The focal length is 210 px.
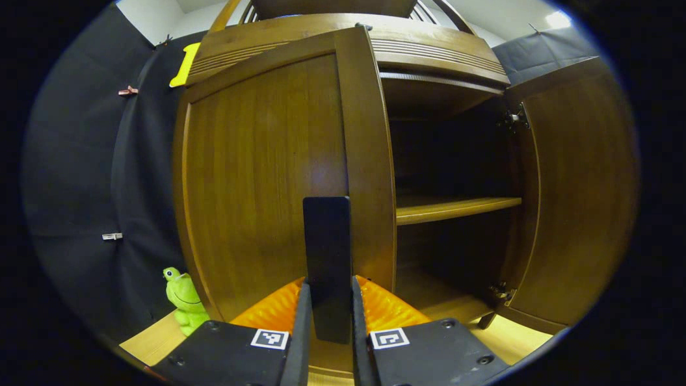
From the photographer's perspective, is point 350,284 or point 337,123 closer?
point 350,284

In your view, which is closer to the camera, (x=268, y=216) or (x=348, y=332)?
(x=348, y=332)

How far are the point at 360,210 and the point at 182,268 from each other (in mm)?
910

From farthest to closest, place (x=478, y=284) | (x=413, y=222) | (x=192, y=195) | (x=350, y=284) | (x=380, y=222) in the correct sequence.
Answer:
(x=478, y=284) > (x=413, y=222) > (x=192, y=195) > (x=380, y=222) > (x=350, y=284)

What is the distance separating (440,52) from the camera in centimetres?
24.0

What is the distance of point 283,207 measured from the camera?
0.187 metres

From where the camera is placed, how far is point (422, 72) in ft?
0.830

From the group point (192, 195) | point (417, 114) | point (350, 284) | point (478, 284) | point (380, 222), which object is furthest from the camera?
point (417, 114)

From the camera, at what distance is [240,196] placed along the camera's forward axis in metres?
0.203

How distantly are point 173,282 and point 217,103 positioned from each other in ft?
1.486

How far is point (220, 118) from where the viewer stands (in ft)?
0.664

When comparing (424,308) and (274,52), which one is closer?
(274,52)

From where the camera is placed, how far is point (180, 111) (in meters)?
0.205

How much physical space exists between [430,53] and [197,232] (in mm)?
454

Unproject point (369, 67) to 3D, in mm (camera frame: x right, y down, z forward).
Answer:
(27, -129, 156)

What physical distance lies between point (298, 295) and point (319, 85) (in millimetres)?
200

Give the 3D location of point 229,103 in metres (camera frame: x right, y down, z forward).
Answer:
(-0.133, -0.119, 0.198)

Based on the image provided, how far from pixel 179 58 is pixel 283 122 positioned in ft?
3.292

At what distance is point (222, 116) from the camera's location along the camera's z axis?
0.201 m

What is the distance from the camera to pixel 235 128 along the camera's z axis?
19.8cm

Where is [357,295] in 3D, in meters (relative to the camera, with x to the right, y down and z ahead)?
(0.010, 0.074, 0.117)

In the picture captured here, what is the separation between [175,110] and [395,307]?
3.148 ft

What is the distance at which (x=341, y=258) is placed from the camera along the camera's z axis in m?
0.133
